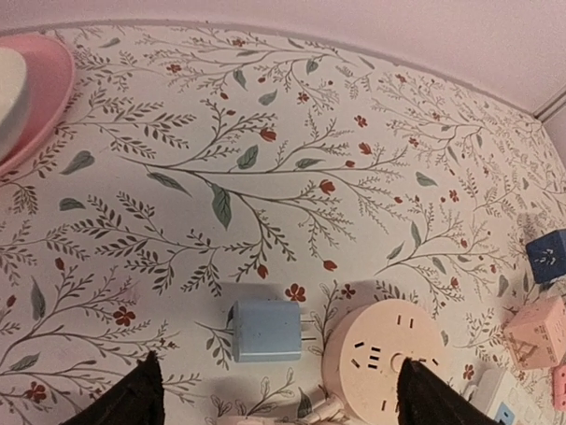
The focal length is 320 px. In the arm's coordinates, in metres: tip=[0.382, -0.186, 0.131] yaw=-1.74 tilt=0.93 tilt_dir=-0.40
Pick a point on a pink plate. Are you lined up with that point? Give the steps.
Pink plate: at (49, 60)
Spot straight below the gripper: (228, 371)
Gap right in the picture: about -0.211 m
Gap up in the picture: about 0.250 m
Picture right, in the arm's axes = (cos(yaw), sin(yaw)) = (cos(-1.74), sin(-1.74)) = (-0.168, -0.986)
Picture up, in the arm's axes = (-sin(yaw), cos(yaw)) = (0.986, -0.168)
Move = gap right * picture right + gap up * picture up = -0.211 * (-0.168, -0.986) + 0.250 * (0.986, -0.168) = (0.282, 0.166) m
Goal = tip + move = (0.382, -0.186) + (0.282, 0.166) = (0.664, -0.020) m
Length of the move = sqrt(0.282^2 + 0.166^2) = 0.327 m
Lined up (within 0.02 m)? 0.327 >= 0.02, so no
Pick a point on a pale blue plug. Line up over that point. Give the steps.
Pale blue plug: at (267, 326)
Spot straight below the gripper: (228, 371)
Gap right in the picture: about 0.020 m
Gap up in the picture: about 0.030 m
Picture right, in the arm's axes = (cos(yaw), sin(yaw)) = (cos(-1.74), sin(-1.74)) = (-0.168, -0.986)
Picture up, in the arm's axes = (-sin(yaw), cos(yaw)) = (0.986, -0.168)
Move = gap right * picture right + gap up * picture up = 0.020 * (-0.168, -0.986) + 0.030 * (0.986, -0.168) = (0.026, -0.025) m
Goal = tip + move = (0.382, -0.186) + (0.026, -0.025) = (0.408, -0.211) m
Length of the move = sqrt(0.026^2 + (-0.025)^2) = 0.036 m
Lined up before the move (within 0.02 m)? 0.036 >= 0.02, so no
